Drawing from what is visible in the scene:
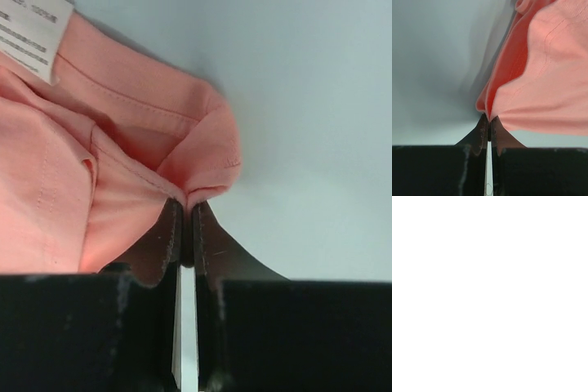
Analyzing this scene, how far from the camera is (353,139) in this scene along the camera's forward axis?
0.419 ft

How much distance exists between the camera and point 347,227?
152mm

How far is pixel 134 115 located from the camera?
0.151m

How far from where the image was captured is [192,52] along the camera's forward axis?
12.5 centimetres

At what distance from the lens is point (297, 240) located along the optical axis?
0.164 m

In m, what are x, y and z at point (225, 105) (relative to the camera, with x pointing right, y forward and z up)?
(0.012, 0.135, 0.038)

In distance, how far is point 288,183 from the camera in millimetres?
146

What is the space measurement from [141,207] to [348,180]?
100 mm

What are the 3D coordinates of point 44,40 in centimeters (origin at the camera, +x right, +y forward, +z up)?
(-6.7, 13.9, 6.9)

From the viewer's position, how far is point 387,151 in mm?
127

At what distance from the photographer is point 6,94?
15.8 centimetres

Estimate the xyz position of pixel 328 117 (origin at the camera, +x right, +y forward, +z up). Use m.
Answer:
(0.052, 0.125, 0.031)

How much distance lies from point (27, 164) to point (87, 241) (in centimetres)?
5.5

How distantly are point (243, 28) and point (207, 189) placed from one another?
6.4cm

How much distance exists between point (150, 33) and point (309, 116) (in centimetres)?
7.2

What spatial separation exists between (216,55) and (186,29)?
15 millimetres

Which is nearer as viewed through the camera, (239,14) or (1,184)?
(239,14)

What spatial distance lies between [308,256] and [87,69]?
14.2 centimetres

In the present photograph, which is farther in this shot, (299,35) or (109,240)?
(109,240)

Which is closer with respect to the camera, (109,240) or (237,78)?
(237,78)

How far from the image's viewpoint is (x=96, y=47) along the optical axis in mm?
138
